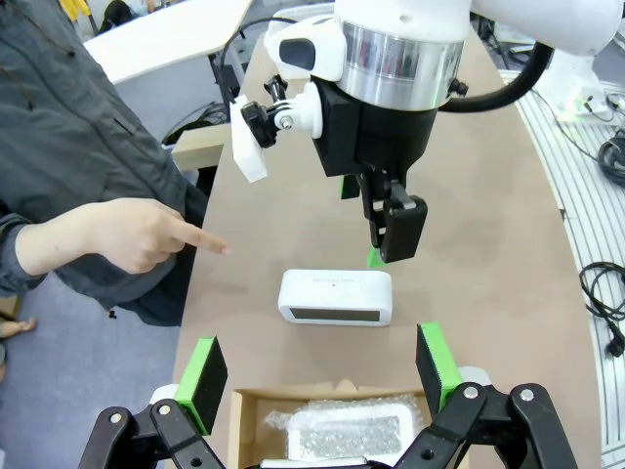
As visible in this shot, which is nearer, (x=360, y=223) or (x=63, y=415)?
(x=360, y=223)

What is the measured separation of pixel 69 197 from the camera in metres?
0.464

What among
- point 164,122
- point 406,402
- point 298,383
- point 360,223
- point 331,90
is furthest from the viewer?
point 164,122

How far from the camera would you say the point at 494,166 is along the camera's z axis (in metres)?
0.546

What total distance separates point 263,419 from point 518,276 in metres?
0.397

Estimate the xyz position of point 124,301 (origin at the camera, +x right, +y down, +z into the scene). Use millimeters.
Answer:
(-386, 124, 640)

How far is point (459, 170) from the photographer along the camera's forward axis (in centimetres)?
55.3

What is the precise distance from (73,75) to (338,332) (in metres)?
0.582

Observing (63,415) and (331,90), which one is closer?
(331,90)

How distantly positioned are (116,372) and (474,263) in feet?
5.377

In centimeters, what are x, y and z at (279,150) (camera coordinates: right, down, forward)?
(-6.5, -16.3, 63.4)

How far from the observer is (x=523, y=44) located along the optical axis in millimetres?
2153

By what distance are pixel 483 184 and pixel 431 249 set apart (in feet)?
0.518

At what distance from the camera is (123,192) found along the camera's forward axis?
0.567 m

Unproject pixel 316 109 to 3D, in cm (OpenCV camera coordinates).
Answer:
(0.1, -8.5, 22.2)

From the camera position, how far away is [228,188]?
61.0 cm

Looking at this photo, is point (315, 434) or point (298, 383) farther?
point (298, 383)

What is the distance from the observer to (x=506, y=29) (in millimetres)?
2175

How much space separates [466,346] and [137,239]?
0.418m

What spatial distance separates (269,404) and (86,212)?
32.1 cm

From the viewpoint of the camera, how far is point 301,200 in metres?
0.570

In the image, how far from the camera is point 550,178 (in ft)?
2.197

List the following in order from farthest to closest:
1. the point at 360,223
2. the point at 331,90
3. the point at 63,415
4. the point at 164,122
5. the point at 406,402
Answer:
1. the point at 164,122
2. the point at 63,415
3. the point at 360,223
4. the point at 406,402
5. the point at 331,90
